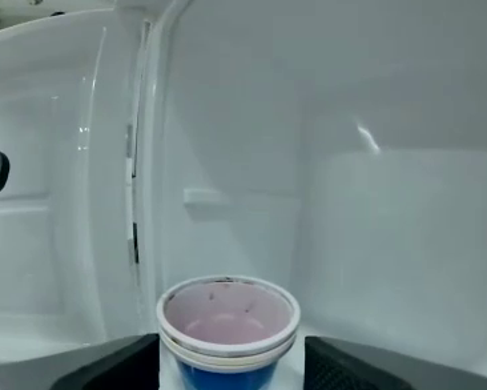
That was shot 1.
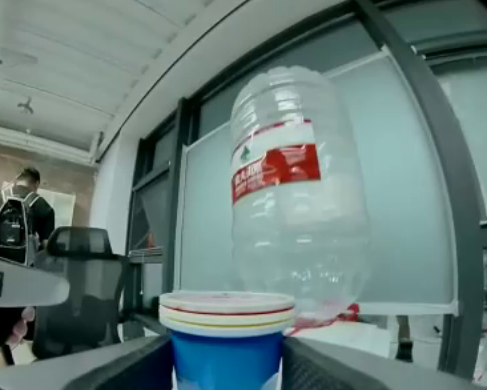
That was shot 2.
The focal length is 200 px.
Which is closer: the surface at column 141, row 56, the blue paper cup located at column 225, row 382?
The blue paper cup located at column 225, row 382 is in front.

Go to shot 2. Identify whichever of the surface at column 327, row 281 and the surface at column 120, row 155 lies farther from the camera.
The surface at column 120, row 155 is further.

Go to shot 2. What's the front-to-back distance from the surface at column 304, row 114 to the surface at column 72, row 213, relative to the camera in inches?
Roughly 74.9 inches farther from the camera.

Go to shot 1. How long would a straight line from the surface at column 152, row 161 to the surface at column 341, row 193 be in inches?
That's roughly 6.8 inches.

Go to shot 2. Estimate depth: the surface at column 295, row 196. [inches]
Around 10.1 inches.

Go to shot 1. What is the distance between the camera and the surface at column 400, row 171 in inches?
Approximately 6.1 inches.

